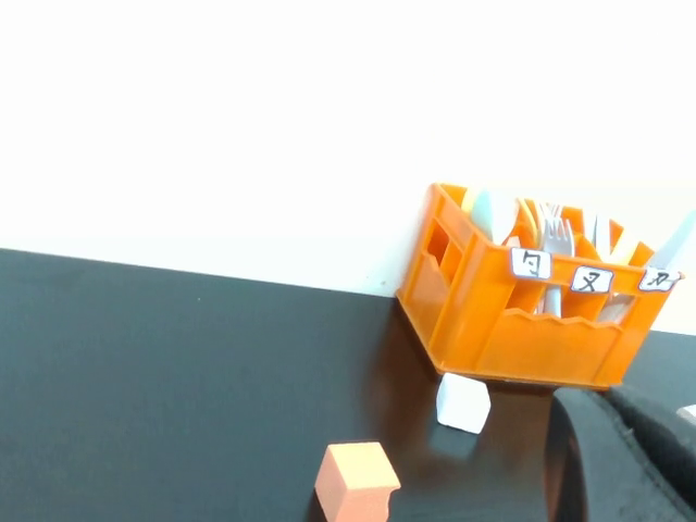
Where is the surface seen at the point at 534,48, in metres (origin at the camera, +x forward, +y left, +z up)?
(0.603, -0.174, 0.202)

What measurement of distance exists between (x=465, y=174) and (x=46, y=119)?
38.2 centimetres

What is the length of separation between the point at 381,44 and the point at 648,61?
26.7cm

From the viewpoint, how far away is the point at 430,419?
52.6 centimetres

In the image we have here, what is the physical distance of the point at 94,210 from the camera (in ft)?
1.933

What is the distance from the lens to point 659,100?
657 millimetres

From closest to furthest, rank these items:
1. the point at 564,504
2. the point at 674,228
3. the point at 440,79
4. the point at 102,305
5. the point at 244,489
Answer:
the point at 564,504
the point at 244,489
the point at 102,305
the point at 440,79
the point at 674,228

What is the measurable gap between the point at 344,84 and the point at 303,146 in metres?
0.066

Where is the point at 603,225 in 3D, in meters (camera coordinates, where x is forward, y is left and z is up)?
(0.626, -0.245, 0.042)

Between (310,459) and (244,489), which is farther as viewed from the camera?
(310,459)

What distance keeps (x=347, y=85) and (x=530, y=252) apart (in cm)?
21.6

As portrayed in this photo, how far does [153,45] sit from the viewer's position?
1.754 ft

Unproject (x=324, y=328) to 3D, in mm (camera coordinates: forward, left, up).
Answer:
(603, 18, -54)

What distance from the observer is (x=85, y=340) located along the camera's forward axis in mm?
498

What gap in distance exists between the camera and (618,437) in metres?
0.092

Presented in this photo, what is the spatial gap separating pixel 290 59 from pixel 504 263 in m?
0.249

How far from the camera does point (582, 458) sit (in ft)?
0.291

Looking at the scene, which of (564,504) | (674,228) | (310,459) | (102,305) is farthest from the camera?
(674,228)

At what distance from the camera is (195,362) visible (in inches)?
20.01

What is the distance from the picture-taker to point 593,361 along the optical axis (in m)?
0.619

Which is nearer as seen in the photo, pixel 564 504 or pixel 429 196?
pixel 564 504

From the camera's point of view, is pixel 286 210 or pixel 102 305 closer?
pixel 102 305

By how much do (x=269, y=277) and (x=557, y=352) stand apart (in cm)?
28.4
